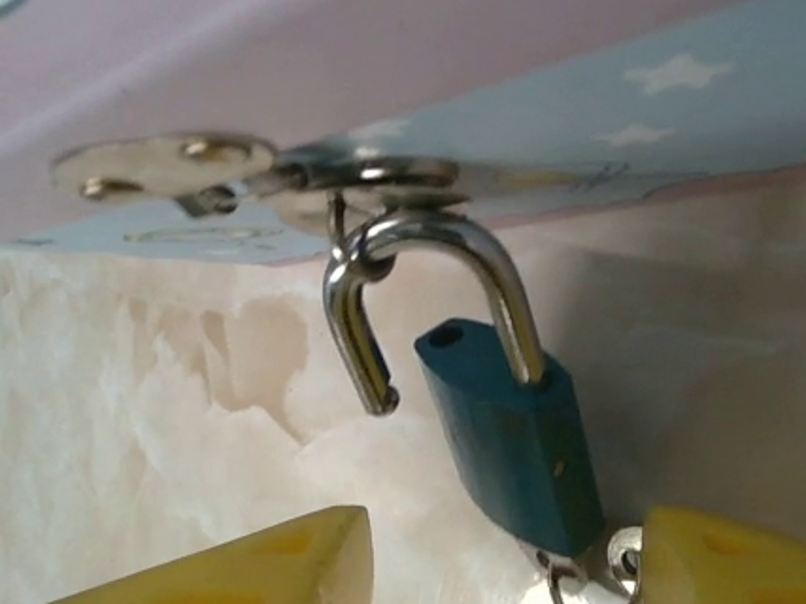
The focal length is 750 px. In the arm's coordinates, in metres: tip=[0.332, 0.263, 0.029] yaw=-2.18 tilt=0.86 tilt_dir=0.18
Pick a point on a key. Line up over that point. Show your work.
Key: at (586, 597)
Going straight down, the gripper lands at: (526, 537)
Gap right in the image ≈ 0.000 m
Gap up in the image ≈ -0.011 m
Image right, in the arm's axes = (cos(yaw), sin(yaw)) = (cos(-2.18), sin(-2.18)) = (-0.572, -0.820)
Image up, in the arm's axes = (-sin(yaw), cos(yaw)) = (0.820, -0.572)
Move = gap right · image right + gap up · image up = 0.000 · (-0.572, -0.820) + (-0.011) · (0.820, -0.572) = (-0.009, 0.006) m
New position = tip + move = (0.332, 0.263) + (-0.009, 0.006) = (0.323, 0.269) m
Distance to move = √((-0.009)² + 0.006²) = 0.011 m
Already lined up (within 0.02 m)? 0.011 < 0.02, so yes
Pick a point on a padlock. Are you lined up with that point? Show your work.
Padlock: at (512, 444)
Going straight down, the gripper lands at: (526, 537)
Gap right in the image ≈ 0.004 m
Gap up in the image ≈ 0.013 m
Image right, in the arm's axes = (cos(yaw), sin(yaw)) = (cos(-2.18), sin(-2.18)) = (-0.572, -0.820)
Image up, in the arm's axes = (-sin(yaw), cos(yaw)) = (0.820, -0.572)
Move = gap right · image right + gap up · image up = 0.004 · (-0.572, -0.820) + 0.013 · (0.820, -0.572) = (0.008, -0.011) m
New position = tip + move = (0.332, 0.263) + (0.008, -0.011) = (0.340, 0.252) m
Distance to move = √(0.008² + (-0.011)²) = 0.014 m
Lined up (within 0.02 m)? 0.014 < 0.02, so yes
